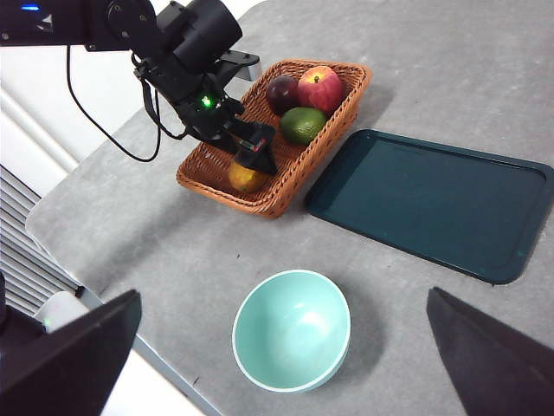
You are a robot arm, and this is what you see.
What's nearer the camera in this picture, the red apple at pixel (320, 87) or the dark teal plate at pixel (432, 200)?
the dark teal plate
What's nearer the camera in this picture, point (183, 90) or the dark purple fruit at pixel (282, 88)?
point (183, 90)
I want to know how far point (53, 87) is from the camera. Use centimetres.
Somewhere near 132.3 cm.
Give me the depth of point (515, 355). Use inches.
Estimated at 3.2 in.
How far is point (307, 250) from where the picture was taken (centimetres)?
Close to 49.1 cm.
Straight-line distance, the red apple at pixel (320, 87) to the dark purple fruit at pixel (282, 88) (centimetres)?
About 6.9 cm apart.
